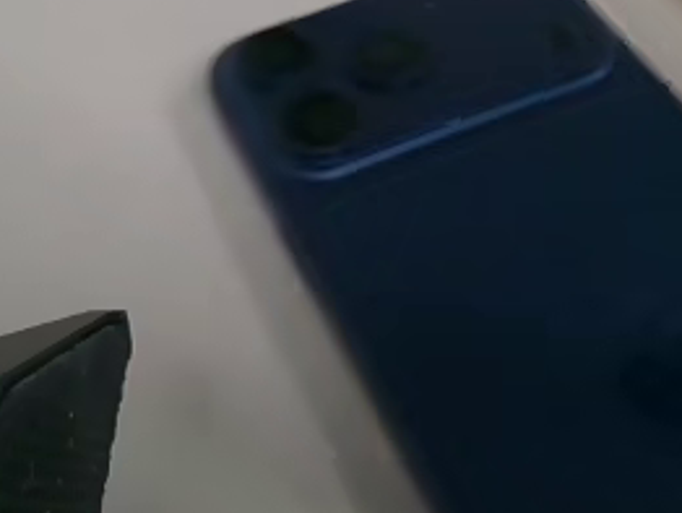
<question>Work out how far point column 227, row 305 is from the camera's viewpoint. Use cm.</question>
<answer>17.3</answer>
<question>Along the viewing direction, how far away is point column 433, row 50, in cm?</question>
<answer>19.4</answer>
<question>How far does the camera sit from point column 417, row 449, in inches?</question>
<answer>5.8</answer>
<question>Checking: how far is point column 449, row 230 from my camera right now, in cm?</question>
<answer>17.0</answer>
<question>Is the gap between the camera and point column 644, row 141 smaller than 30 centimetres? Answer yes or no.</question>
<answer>yes</answer>
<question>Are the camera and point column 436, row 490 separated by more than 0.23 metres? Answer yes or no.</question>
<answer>no</answer>
